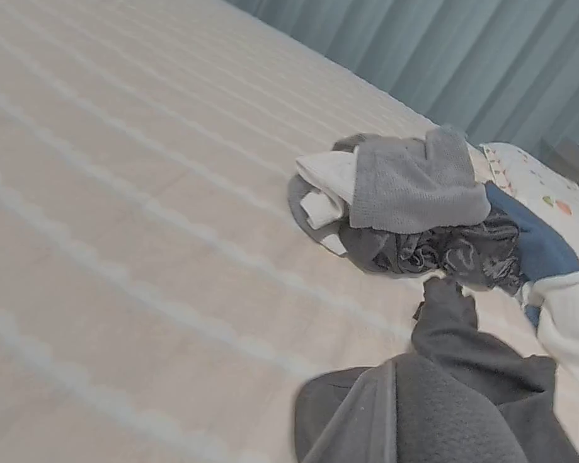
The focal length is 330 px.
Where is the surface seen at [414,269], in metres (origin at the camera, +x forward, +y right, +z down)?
(0.347, 0.138, 0.044)

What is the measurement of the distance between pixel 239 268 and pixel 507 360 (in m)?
0.237

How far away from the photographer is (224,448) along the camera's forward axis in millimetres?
181

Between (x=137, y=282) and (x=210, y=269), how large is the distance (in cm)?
5.8

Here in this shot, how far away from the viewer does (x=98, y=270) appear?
232 mm

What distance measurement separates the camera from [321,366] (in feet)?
0.794

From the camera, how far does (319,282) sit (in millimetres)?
305

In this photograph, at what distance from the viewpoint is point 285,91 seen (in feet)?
2.112

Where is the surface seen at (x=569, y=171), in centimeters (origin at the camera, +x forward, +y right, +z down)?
(96.9, 110.5, -23.3)

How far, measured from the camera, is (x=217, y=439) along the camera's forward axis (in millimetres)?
184

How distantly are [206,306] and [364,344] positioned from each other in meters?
0.131

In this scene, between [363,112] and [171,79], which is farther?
[363,112]

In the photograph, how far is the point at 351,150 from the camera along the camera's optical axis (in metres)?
0.427

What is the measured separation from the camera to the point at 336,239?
13.40 inches

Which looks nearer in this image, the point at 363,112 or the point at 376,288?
the point at 376,288

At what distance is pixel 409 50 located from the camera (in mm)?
1260

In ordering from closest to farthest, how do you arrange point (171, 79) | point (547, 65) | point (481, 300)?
point (481, 300) < point (171, 79) < point (547, 65)

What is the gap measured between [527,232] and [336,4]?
4.658 ft

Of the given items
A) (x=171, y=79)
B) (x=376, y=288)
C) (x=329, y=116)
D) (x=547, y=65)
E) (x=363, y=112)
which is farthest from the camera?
(x=547, y=65)

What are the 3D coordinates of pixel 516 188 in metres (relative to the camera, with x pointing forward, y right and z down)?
(0.662, 0.550, -0.102)

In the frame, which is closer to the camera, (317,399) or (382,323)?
(317,399)

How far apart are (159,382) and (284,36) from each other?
1.218 meters

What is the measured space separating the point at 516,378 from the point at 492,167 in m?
0.839
